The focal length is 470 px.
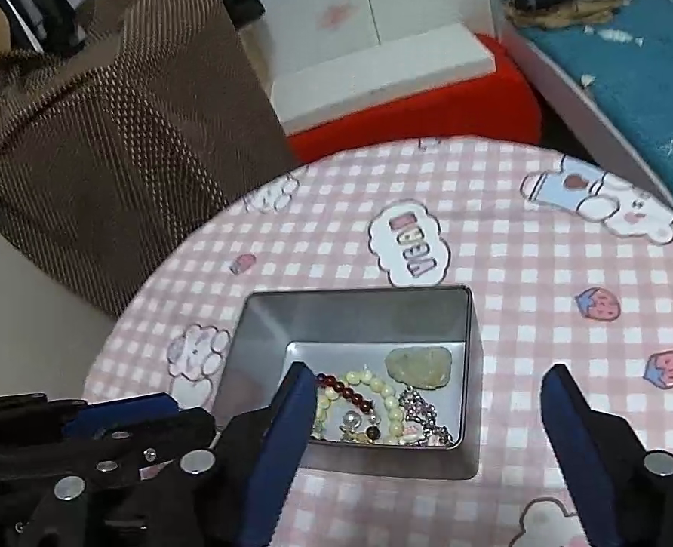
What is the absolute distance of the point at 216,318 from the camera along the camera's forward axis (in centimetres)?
39.2

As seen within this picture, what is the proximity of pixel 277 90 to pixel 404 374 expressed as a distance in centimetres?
122.7

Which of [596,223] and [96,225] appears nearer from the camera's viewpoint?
[596,223]

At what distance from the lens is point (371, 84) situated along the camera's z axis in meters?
1.167

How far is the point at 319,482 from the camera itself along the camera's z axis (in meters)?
0.276

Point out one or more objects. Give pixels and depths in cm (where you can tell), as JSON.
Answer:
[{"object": "jade pendant", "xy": [420, 366], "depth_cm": 29.2}, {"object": "silver chain", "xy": [420, 413]}, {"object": "pale green bead bracelet", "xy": [371, 385]}, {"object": "open silver tin", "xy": [265, 327], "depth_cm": 31.7}]

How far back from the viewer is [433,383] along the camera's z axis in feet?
0.931

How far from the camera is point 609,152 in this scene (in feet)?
2.717

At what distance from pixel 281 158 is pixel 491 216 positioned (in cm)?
83.1

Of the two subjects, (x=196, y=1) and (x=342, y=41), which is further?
(x=342, y=41)

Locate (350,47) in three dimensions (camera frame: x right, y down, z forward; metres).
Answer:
(0.022, -0.702, 1.343)

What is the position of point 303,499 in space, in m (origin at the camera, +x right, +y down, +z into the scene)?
(-0.026, 0.143, 0.272)

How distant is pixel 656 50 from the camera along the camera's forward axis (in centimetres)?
85.3

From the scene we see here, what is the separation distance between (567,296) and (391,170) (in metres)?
0.210

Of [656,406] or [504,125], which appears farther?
[504,125]

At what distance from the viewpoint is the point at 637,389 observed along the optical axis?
233 millimetres

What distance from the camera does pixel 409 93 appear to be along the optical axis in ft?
3.767

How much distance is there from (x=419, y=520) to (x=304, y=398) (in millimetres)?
175
